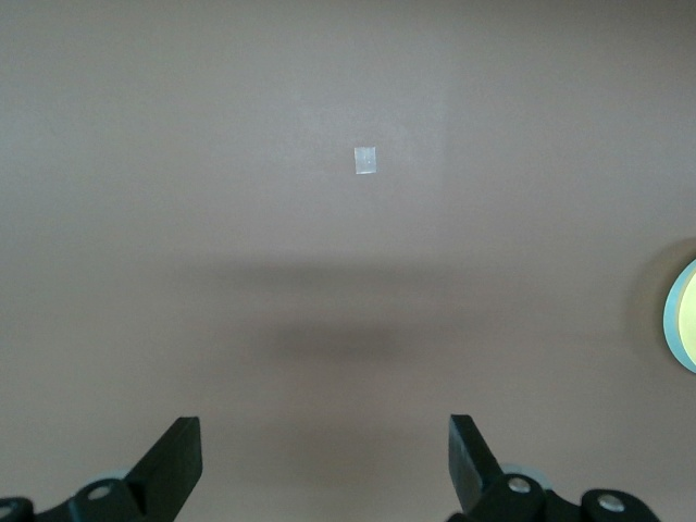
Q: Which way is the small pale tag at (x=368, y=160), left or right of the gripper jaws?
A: right
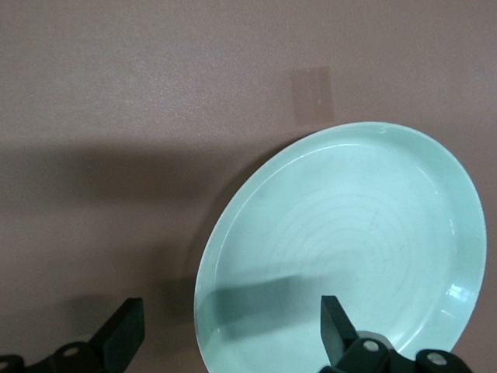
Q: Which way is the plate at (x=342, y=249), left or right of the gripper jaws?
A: right
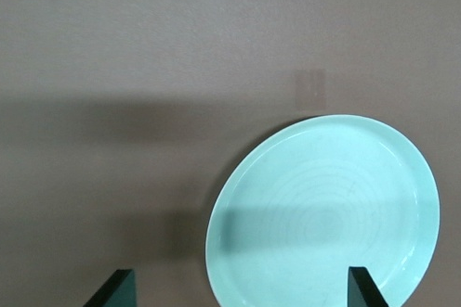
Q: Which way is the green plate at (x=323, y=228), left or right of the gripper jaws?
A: right
